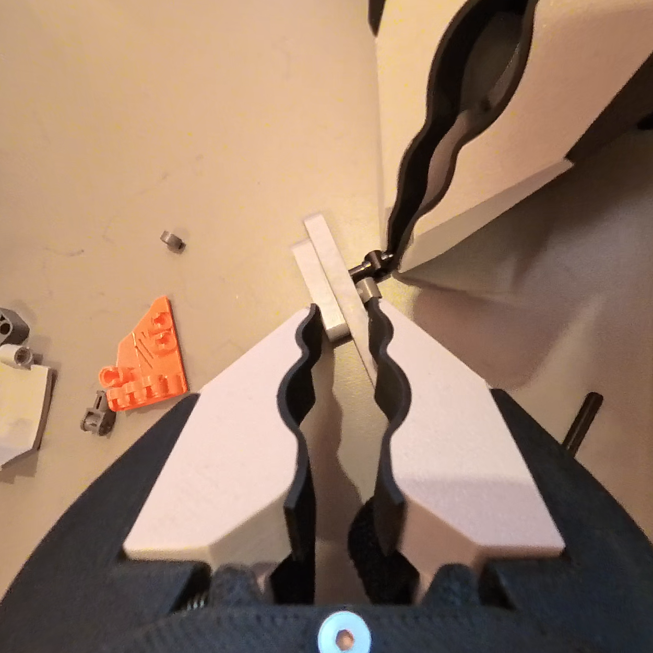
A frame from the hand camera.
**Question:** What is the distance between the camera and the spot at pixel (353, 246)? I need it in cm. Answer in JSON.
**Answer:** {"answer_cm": 16.2}

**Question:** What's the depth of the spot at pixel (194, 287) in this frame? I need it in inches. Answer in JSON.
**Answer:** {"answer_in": 6.6}

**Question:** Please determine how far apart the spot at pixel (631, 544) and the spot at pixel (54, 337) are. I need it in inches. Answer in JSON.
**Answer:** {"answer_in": 7.6}

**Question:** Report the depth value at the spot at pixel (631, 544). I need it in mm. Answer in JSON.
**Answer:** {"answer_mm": 59}

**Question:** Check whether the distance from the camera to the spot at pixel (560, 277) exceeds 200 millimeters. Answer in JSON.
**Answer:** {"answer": false}

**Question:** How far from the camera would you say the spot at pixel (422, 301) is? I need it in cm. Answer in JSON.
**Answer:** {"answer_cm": 15.3}

